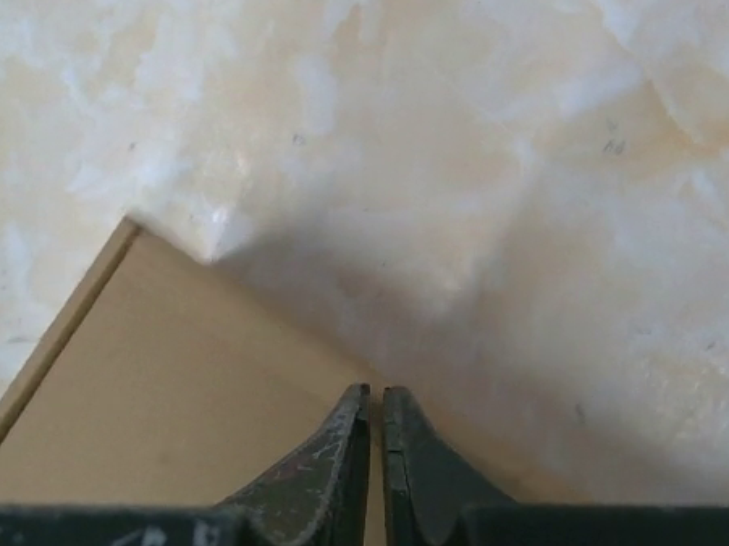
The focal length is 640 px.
Identify whichever of the point at (x=695, y=110) and the point at (x=101, y=5) lies farther from the camera. The point at (x=101, y=5) is farther.
Tell me the depth offset from the point at (x=723, y=26) to the point at (x=220, y=25). 40 millimeters behind.
Please give distance of the point at (x=101, y=5) from the point at (x=695, y=110). Estimated: 200 millimeters.
Could you check which is nearer to the camera, the point at (x=33, y=33) or the point at (x=569, y=160)? The point at (x=569, y=160) is closer to the camera.
